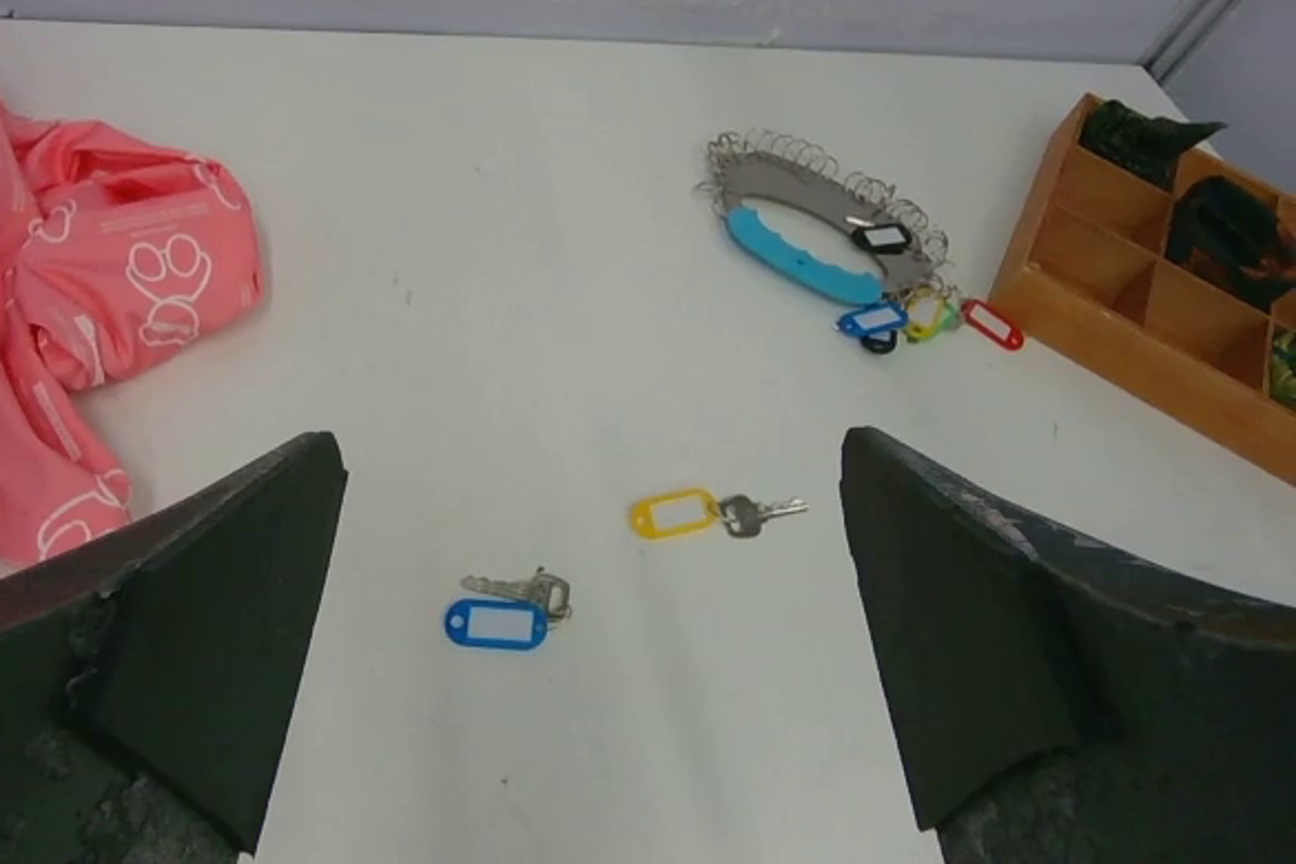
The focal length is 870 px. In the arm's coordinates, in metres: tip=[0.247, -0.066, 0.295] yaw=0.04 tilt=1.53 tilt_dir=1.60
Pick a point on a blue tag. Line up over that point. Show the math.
Blue tag: at (501, 619)
Spot straight below the gripper: (464, 775)
Error right in the image ≈ 0.012 m
Error up in the image ≈ 0.069 m
Image right, in the arm's axes = (cos(yaw), sin(yaw)) = (cos(0.04), sin(0.04)) = (0.999, 0.040)
Image up, in the arm's axes = (-sin(yaw), cos(yaw)) = (-0.040, 0.999)
Move = error right × image right + error up × image up = 0.012 × (0.999, 0.040) + 0.069 × (-0.040, 0.999) = (0.009, 0.069) m
Target = tip + move = (0.247, -0.066) + (0.009, 0.069) = (0.256, 0.003) m
Length of the move = √(0.009² + 0.069²) = 0.070 m
Lined up to begin with (within 0.02 m)? 0.070 ≥ 0.02, so no
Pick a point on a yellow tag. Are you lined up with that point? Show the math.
Yellow tag: at (698, 515)
Spot straight below the gripper: (464, 775)
Error right in the image ≈ 0.114 m
Error up in the image ≈ 0.133 m
Image right, in the arm's axes = (cos(yaw), sin(yaw)) = (cos(0.04), sin(0.04)) = (0.999, 0.040)
Image up, in the arm's axes = (-sin(yaw), cos(yaw)) = (-0.040, 0.999)
Move = error right × image right + error up × image up = 0.114 × (0.999, 0.040) + 0.133 × (-0.040, 0.999) = (0.109, 0.137) m
Target = tip + move = (0.247, -0.066) + (0.109, 0.137) = (0.356, 0.071) m
Length of the move = √(0.109² + 0.137²) = 0.175 m
Lined up (within 0.02 m)? 0.175 ≥ 0.02, so no
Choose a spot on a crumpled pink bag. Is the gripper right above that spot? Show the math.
Crumpled pink bag: at (12, 295)
Spot straight below the gripper: (464, 775)
Error right in the image ≈ -0.239 m
Error up in the image ≈ 0.195 m
Image right, in the arm's axes = (cos(yaw), sin(yaw)) = (cos(0.04), sin(0.04)) = (0.999, 0.040)
Image up, in the arm's axes = (-sin(yaw), cos(yaw)) = (-0.040, 0.999)
Move = error right × image right + error up × image up = -0.239 × (0.999, 0.040) + 0.195 × (-0.040, 0.999) = (-0.247, 0.185) m
Target = tip + move = (0.247, -0.066) + (-0.247, 0.185) = (0.000, 0.119) m
Length of the move = √((-0.247)² + 0.185²) = 0.309 m
Lined up (within 0.02 m)? 0.309 ≥ 0.02, so no
